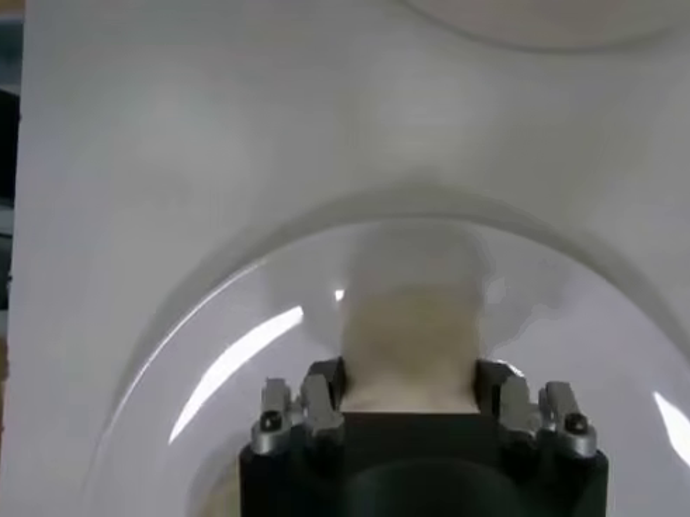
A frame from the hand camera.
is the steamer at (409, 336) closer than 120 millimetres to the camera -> No.
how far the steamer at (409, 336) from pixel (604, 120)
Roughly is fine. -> About 159 millimetres.
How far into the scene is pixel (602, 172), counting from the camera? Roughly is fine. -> About 236 millimetres.
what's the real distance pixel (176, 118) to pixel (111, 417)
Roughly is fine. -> About 162 millimetres.
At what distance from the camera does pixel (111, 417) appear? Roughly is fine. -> About 247 millimetres.
